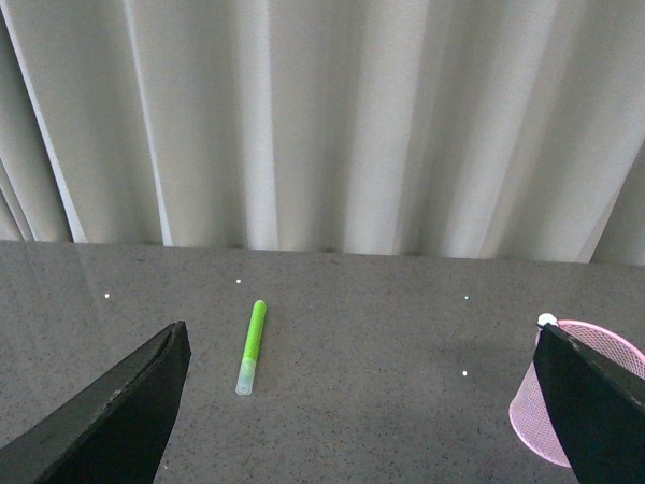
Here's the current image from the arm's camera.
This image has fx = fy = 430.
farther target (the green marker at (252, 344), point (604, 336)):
the green marker at (252, 344)
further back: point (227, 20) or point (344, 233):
point (344, 233)
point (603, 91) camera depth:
0.555 metres
